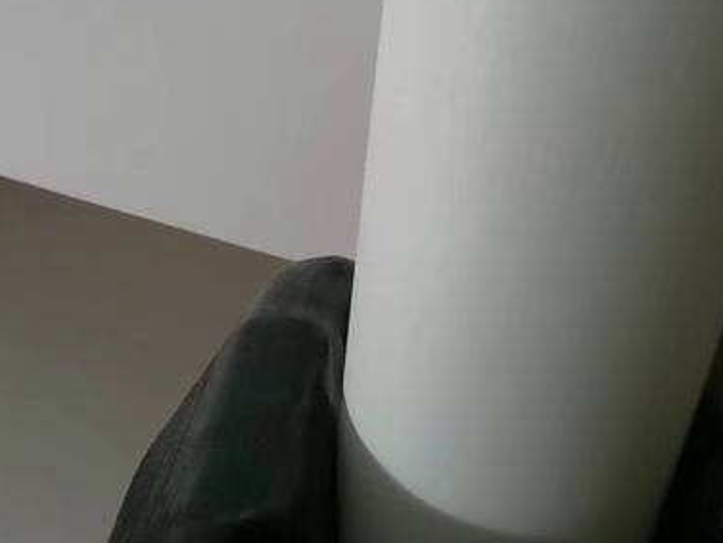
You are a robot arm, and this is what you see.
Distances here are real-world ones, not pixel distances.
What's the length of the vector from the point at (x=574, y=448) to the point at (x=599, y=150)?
The direct distance between the point at (x=574, y=448) and the point at (x=599, y=150) works out to 2.3 centimetres.
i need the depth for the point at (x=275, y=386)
Looking through the camera, the point at (x=275, y=386) is about 6.5 centimetres away.
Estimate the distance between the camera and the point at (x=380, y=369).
From the lens, the point at (x=380, y=369) is about 6.2 centimetres away.
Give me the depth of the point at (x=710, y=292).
The distance from the camera to the point at (x=710, y=292) is 5.8 centimetres.
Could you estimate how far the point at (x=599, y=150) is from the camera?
The point at (x=599, y=150) has a depth from the camera of 5.4 centimetres.
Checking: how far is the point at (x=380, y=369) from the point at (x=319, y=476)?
As the crow flies, the point at (x=380, y=369) to the point at (x=319, y=476) is 1.0 centimetres.
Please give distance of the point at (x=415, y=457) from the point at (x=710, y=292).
From the point at (x=415, y=457) to the point at (x=710, y=292) it is 2.6 centimetres.
